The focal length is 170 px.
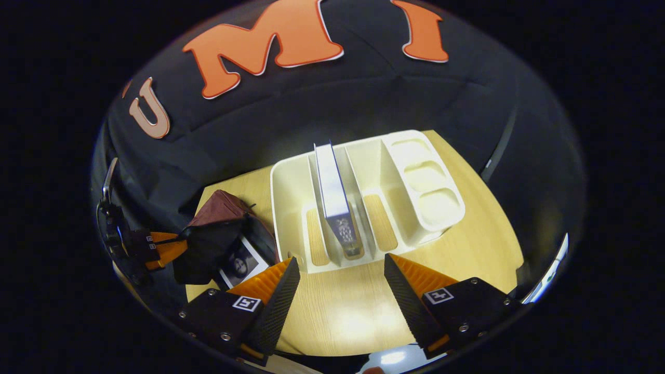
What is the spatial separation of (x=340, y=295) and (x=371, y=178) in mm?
330

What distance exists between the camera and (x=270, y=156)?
0.534m

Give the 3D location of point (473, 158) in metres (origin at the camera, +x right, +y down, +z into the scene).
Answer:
(0.714, -0.190, 0.607)

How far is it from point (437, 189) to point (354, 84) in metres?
0.334

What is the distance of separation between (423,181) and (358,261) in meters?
0.240

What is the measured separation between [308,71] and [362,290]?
0.562 meters

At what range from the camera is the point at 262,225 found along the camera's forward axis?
377mm

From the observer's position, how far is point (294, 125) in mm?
427

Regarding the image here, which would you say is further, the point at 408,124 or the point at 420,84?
the point at 408,124

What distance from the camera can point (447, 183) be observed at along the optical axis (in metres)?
0.264

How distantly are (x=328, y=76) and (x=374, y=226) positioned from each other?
42.8 cm

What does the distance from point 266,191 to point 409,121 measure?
558 mm

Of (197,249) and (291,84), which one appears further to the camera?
(291,84)

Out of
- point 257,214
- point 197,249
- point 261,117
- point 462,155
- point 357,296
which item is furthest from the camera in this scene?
point 462,155

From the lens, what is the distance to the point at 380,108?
41.1 centimetres

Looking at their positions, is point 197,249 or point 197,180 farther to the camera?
point 197,180

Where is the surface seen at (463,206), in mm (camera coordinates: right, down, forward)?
(244, 32, 239)

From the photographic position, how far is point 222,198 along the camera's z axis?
0.399 metres

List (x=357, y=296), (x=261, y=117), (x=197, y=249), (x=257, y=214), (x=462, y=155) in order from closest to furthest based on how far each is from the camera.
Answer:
(x=197, y=249), (x=357, y=296), (x=261, y=117), (x=257, y=214), (x=462, y=155)

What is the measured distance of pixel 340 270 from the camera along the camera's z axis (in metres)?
0.342

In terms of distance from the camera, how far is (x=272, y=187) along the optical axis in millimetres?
312

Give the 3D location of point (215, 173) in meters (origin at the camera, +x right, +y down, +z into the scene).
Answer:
(-0.466, -0.081, 0.538)

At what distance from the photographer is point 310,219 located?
17.14 inches
